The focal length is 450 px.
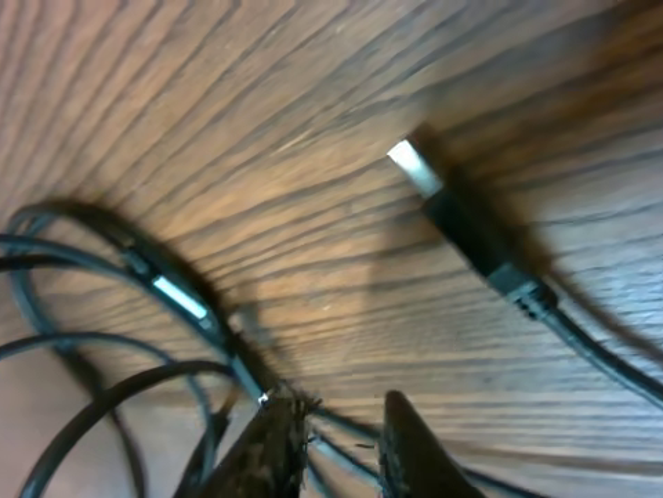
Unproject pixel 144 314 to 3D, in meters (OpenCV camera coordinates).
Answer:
(-0.080, 0.028, 0.196)

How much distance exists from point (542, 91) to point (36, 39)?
146 millimetres

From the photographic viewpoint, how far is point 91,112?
0.14 meters

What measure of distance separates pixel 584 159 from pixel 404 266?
0.164 ft

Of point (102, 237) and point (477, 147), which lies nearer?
point (477, 147)

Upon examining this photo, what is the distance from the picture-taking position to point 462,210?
94mm

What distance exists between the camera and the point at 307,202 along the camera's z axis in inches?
4.80

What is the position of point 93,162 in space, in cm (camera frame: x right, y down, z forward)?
(-8.2, -3.0, 15.7)

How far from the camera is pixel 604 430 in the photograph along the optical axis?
0.11m

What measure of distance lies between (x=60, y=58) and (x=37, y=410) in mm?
319

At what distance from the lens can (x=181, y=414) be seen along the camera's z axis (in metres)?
0.23

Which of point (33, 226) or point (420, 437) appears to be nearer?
point (420, 437)

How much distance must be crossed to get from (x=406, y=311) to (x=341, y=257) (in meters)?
0.02

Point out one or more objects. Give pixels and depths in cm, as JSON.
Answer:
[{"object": "silver-tipped plug", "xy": [455, 215], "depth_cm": 9.5}]

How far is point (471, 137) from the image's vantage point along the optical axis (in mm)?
92

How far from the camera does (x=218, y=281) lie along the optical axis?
0.16 meters

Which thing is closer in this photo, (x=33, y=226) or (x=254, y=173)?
(x=254, y=173)

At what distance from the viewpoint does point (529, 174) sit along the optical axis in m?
0.09
